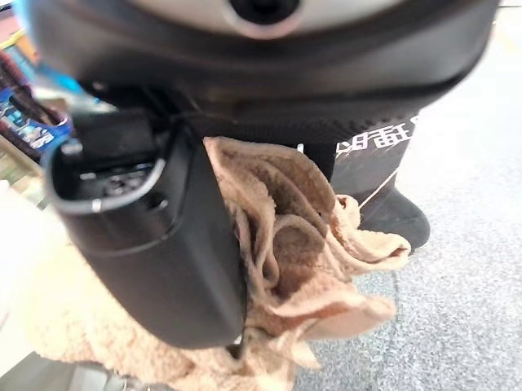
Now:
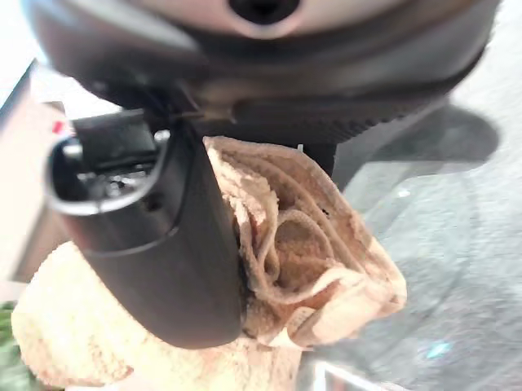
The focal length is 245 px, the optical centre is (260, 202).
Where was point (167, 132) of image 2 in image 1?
moved
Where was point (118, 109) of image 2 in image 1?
moved
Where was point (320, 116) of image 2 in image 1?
on the gripper
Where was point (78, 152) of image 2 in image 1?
on the gripper
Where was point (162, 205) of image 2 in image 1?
on the gripper
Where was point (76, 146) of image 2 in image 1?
on the gripper
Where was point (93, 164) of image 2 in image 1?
on the gripper
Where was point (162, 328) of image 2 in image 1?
moved
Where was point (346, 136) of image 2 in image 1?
on the gripper
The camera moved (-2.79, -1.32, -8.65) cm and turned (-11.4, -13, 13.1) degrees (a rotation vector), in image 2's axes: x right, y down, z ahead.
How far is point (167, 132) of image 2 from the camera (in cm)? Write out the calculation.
In image 1: it moved, so can't triangulate
Estimated depth ≈ 6.2 cm
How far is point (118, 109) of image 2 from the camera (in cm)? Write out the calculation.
In image 1: it moved, so can't triangulate
Estimated depth ≈ 5.6 cm
